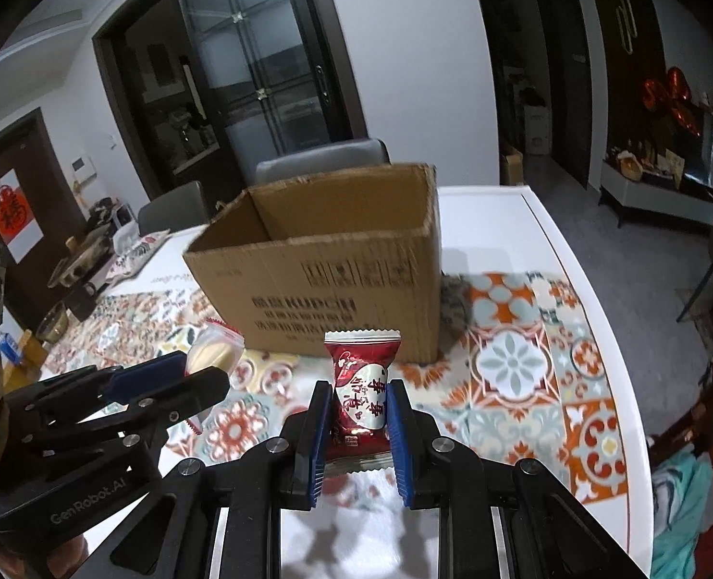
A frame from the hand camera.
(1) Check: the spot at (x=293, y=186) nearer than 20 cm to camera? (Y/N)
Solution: N
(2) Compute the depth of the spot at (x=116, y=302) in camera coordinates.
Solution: 57.9 cm
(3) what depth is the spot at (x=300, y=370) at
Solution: 30.8 cm
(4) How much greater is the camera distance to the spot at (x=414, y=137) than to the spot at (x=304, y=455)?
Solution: 111.6 cm
